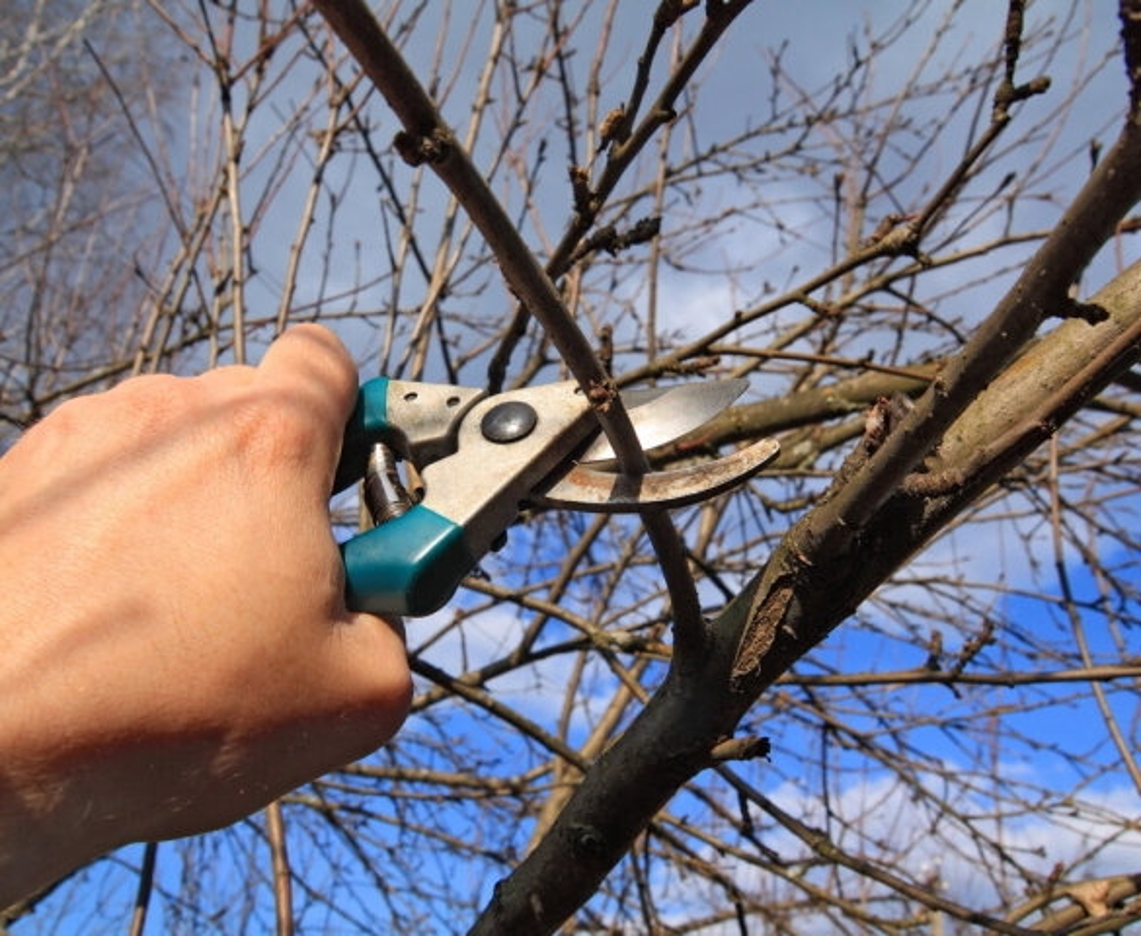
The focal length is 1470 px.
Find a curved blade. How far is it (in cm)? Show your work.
Location: (654, 484)
Edges: (533, 500), (779, 453)
Span in the image = sqrt((779 - 533)**2 + (500 - 453)**2) = 250 px
Actual span ~ 6.9 cm
Depth = focal length * actual span / span in the image = 1470 * 6.9 / 250 = 40.6 cm
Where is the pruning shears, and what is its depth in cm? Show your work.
Location: (502, 474)
Edges: (342, 545), (771, 439)
Span in the image = sqrt((771 - 342)**2 + (545 - 439)**2) = 442 px
Actual span ~ 13.1 cm
Depth = focal length * actual span / span in the image = 1470 * 13.1 / 442 = 43.6 cm
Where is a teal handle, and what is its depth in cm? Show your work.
Location: (406, 564)
Edges: (346, 587), (467, 543)
Span in the image = sqrt((467 - 346)**2 + (587 - 543)**2) = 129 px
Actual span ~ 3.5 cm
Depth = focal length * actual span / span in the image = 1470 * 3.5 / 129 = 39.9 cm
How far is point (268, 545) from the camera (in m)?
0.36
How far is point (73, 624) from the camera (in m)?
0.34
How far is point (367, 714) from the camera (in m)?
0.36
